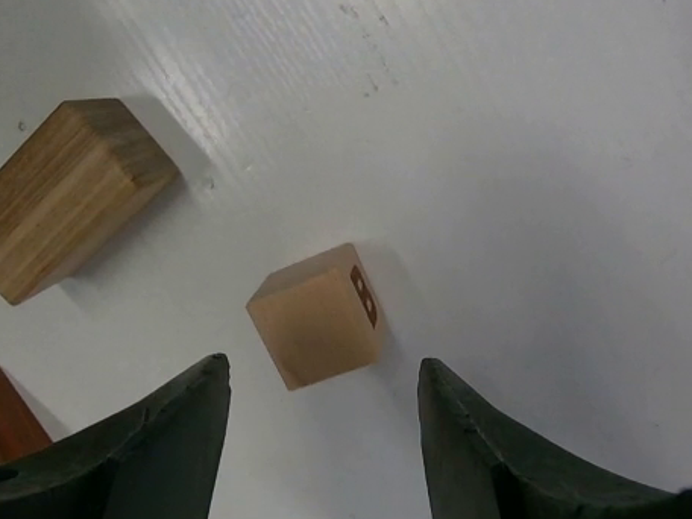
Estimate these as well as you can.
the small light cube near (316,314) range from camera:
16.7 cm
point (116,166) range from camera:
16.1 cm
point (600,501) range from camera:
5.9 cm
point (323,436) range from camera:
21.1 cm
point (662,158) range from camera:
17.1 cm
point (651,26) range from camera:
16.2 cm
